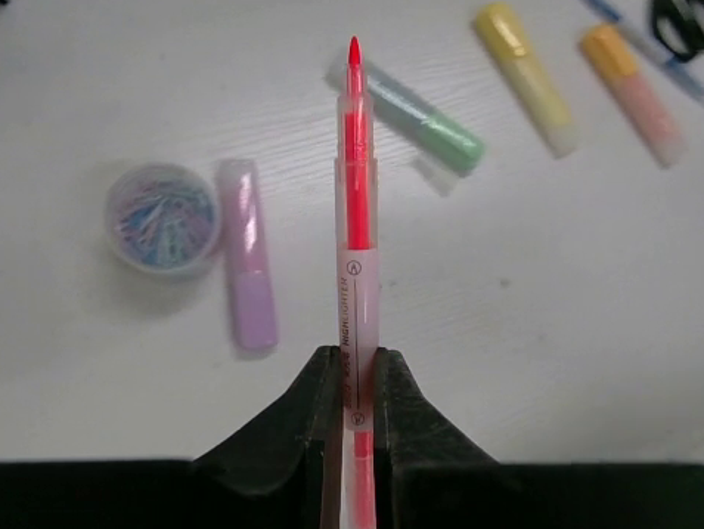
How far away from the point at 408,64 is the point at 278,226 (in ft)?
0.48

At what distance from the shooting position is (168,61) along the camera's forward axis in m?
0.38

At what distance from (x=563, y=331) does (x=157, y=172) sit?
0.28m

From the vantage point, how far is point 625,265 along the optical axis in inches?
16.19

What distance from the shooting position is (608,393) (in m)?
0.39

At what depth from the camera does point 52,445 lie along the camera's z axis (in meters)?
0.33

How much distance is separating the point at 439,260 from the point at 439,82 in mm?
126

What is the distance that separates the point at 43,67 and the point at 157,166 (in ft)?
0.37

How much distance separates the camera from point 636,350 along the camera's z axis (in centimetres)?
40.3

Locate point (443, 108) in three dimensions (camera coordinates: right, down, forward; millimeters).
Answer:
(64, -108, 404)

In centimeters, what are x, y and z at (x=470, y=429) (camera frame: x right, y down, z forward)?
(7.8, 10.9, 37.2)

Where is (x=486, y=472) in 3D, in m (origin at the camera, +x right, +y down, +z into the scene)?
(0.008, 0.012, 0.033)

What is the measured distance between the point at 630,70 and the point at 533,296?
0.18 metres

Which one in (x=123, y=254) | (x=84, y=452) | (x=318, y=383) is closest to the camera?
(x=318, y=383)

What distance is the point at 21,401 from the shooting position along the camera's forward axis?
32.9 centimetres

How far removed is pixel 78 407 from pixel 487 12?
1.207ft

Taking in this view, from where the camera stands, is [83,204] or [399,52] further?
[399,52]

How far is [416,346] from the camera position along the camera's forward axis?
0.37 m

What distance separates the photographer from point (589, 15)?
0.44 m

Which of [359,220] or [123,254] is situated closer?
[359,220]

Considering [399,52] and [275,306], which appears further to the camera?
[399,52]

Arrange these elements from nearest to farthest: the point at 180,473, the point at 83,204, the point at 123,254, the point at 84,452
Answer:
the point at 180,473, the point at 123,254, the point at 84,452, the point at 83,204

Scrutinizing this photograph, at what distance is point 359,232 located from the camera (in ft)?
0.43
